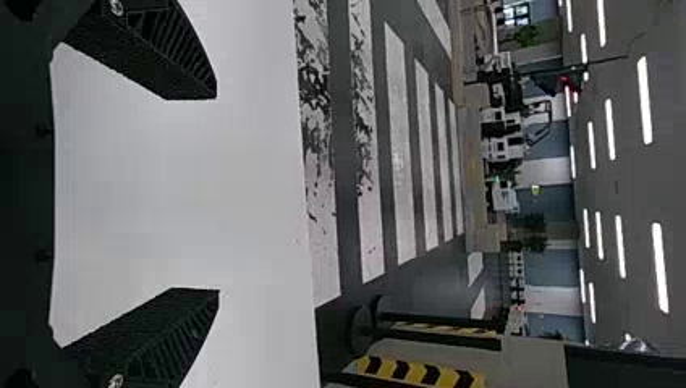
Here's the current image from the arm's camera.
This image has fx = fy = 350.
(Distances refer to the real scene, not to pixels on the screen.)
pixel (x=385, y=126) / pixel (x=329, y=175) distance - 1.12 m
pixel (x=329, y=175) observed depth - 2.17 m
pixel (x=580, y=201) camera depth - 11.56 m
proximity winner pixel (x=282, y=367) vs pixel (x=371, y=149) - Pixel (x=282, y=367)
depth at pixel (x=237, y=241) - 0.46 m
